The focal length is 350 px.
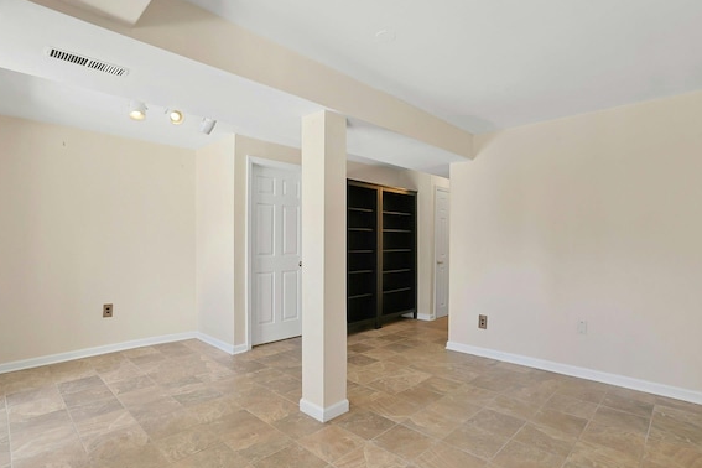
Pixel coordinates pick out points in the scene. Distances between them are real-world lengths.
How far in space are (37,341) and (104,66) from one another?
9.93 feet

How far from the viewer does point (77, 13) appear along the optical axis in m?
1.47

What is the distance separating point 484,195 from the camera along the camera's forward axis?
373cm

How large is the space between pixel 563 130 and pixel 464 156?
91cm

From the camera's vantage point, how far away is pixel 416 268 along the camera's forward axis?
18.0ft

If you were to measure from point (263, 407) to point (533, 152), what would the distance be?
3265mm

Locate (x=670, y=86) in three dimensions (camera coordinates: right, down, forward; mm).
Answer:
(2332, -1077, 2557)

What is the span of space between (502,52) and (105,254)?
13.6 feet

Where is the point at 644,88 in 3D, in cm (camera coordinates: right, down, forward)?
(218, -108, 260)

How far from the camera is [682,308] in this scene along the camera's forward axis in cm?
264

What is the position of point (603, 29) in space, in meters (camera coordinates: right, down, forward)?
(1.36, -1.10, 1.90)

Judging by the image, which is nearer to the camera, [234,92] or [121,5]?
[121,5]

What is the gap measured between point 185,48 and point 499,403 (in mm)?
2981

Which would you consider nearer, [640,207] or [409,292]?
[640,207]

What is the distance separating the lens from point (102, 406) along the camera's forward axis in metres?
2.56

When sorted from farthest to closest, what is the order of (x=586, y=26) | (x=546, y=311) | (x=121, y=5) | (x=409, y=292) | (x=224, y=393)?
(x=409, y=292) > (x=546, y=311) > (x=224, y=393) > (x=586, y=26) > (x=121, y=5)

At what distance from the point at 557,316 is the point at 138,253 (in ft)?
14.5

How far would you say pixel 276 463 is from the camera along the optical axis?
189 cm

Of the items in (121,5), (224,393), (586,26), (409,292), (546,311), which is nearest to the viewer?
(121,5)

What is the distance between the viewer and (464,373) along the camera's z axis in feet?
10.4

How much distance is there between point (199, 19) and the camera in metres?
1.78

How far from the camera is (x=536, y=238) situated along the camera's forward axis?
3.37 metres

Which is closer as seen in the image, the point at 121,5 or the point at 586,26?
the point at 121,5
